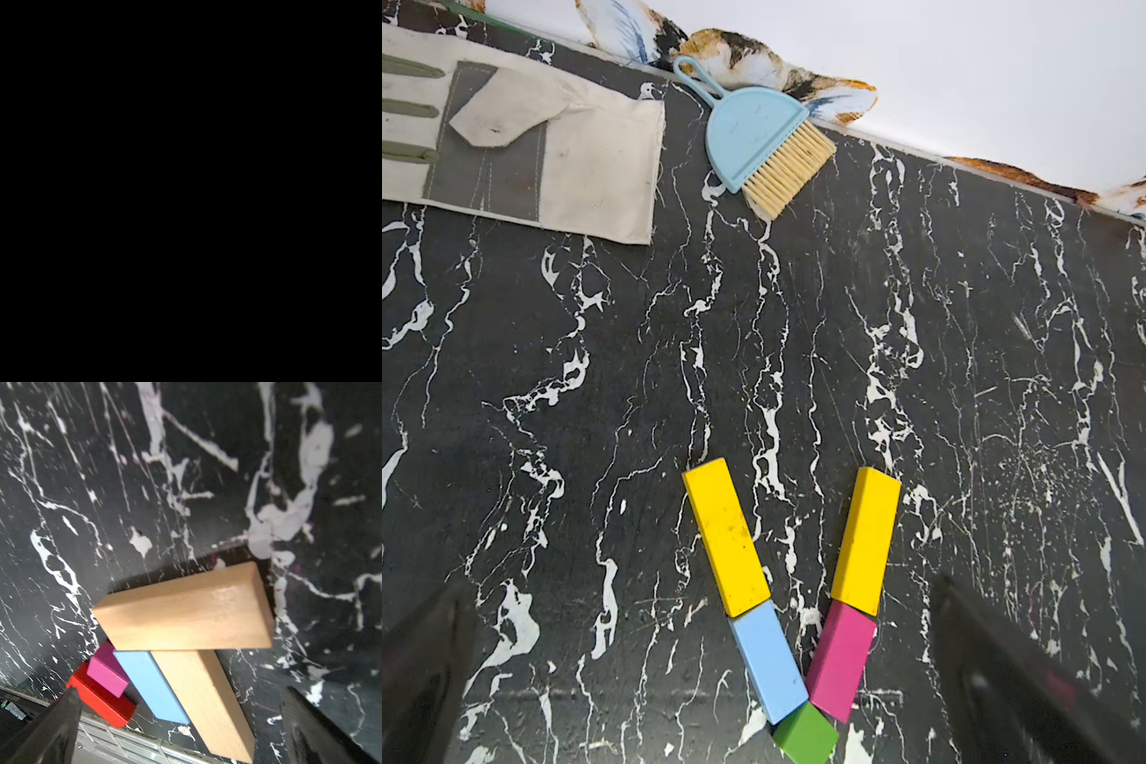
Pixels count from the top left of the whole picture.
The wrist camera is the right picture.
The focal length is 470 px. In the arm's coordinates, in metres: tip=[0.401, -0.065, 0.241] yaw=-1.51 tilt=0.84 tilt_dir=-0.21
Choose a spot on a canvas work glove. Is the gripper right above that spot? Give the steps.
Canvas work glove: at (488, 136)
Where the gripper would land: (607, 538)
Offset right in the image ≈ -0.105 m
Offset up in the image ≈ 0.262 m
Image right, in the arm's axes = (cos(yaw), sin(yaw)) = (cos(-1.51), sin(-1.51)) = (0.061, -0.998)
Image up, in the arm's axes = (-sin(yaw), cos(yaw)) = (0.998, 0.061)
Move = offset right · image right + offset up · image up = -0.105 · (0.061, -0.998) + 0.262 · (0.998, 0.061) = (0.255, 0.121) m
Target = tip + move = (0.401, -0.065) + (0.255, 0.121) = (0.656, 0.056) m
Distance to move = √(0.255² + 0.121²) = 0.282 m
Lined up (within 0.02 m)? 0.282 ≥ 0.02, so no
